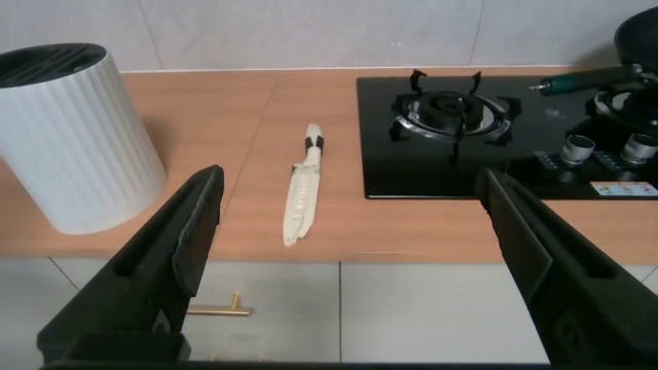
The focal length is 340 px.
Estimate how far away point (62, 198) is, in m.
0.41
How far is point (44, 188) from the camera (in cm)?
40.3
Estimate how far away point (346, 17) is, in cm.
82.5
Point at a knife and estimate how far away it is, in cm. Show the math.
Position in the image: (302, 187)
Opposite edges: (290, 183), (318, 187)
Apparent size = sqrt((318 - 290)^2 + (187 - 183)^2) = 28 px
Real size ≈ 4.4 cm
Distance from the camera = focal length * real size / apparent size = 340 * 4.4 / 28 = 53.4 cm
